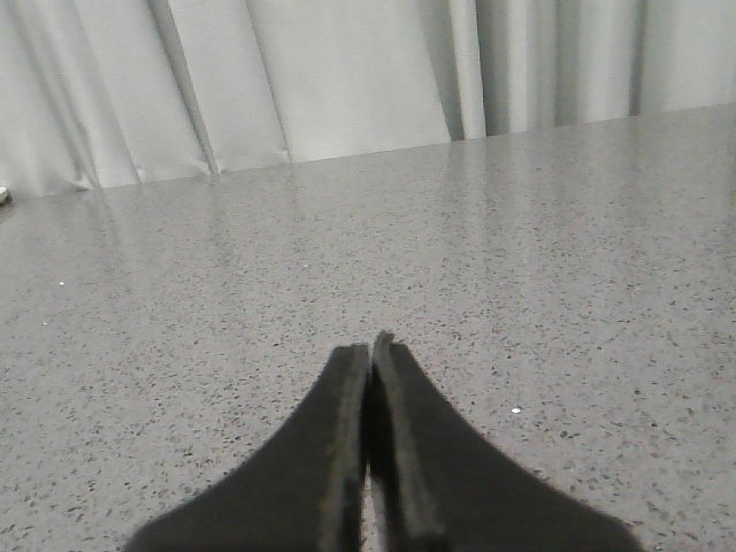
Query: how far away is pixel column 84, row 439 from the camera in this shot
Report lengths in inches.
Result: From the look of it, pixel column 84, row 439 is 9.9in from the camera.
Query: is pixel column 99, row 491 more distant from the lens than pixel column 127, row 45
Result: nope
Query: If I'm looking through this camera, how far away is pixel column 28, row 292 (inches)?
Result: Pixel column 28, row 292 sits 16.3in from the camera.
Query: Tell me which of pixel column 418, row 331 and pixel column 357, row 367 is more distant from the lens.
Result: Seen from the camera, of pixel column 418, row 331 and pixel column 357, row 367 the further one is pixel column 418, row 331.
